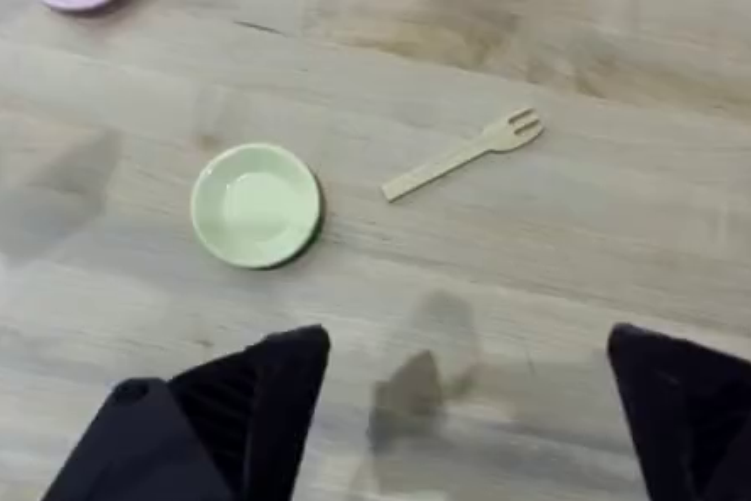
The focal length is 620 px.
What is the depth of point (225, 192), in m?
0.39
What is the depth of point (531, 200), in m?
0.40
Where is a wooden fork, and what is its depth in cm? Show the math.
Location: (515, 129)
Edges: (384, 195), (539, 118)
Apparent size = sqrt((539 - 384)^2 + (195 - 118)^2) = 173 px
Physical size ≈ 11.2 cm
Distance from the camera = focal length * physical size / apparent size = 620 * 11.2 / 173 = 40.1 cm
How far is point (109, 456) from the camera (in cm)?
14.6
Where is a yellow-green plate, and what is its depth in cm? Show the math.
Location: (256, 202)
Edges: (191, 206), (320, 206)
Apparent size = 320 - 191 = 129 px
Physical size ≈ 8.0 cm
Distance from the camera = focal length * physical size / apparent size = 620 * 8.0 / 129 = 38.4 cm
